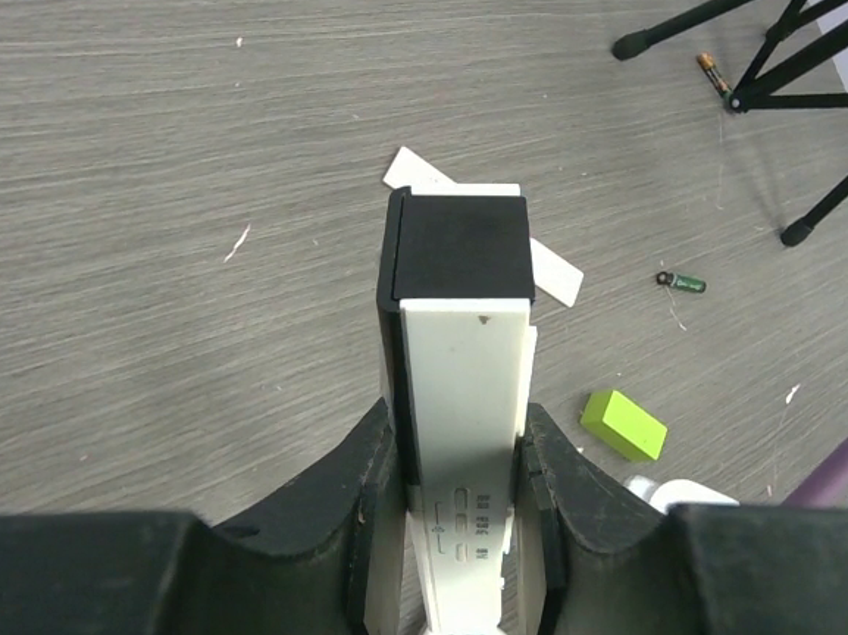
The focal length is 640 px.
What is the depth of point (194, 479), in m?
0.303
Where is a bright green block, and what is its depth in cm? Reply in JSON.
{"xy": [617, 421], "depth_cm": 40.3}
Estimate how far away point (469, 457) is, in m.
0.117
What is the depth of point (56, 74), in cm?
31.5
